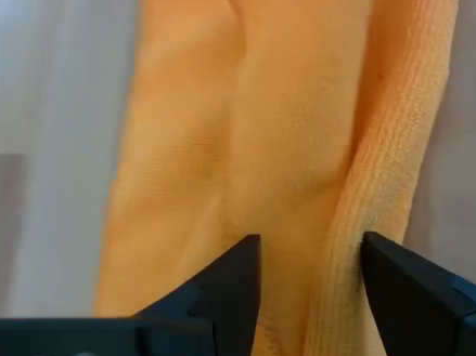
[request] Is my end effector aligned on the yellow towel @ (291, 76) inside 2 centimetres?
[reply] no
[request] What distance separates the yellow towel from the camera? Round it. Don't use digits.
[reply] twelve centimetres
